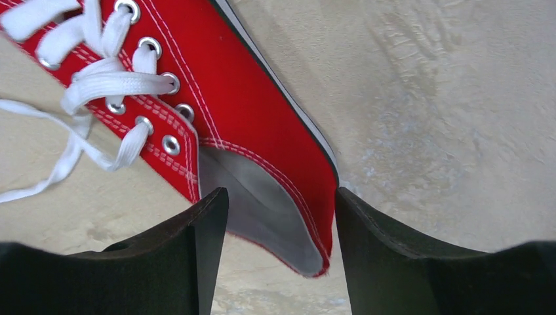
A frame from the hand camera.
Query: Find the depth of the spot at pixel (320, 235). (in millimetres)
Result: Its depth is about 155 millimeters.
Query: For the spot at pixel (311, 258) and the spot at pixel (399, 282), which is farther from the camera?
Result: It would be the spot at pixel (311, 258).
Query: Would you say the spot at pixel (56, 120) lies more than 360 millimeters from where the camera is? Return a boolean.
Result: false
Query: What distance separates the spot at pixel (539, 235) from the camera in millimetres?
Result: About 234 millimeters from the camera.
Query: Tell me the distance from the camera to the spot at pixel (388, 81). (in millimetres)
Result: It's 173 millimeters away.
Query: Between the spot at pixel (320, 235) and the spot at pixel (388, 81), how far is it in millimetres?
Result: Looks like 101 millimeters.
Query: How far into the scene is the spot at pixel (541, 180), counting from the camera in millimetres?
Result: 208 millimeters or so.
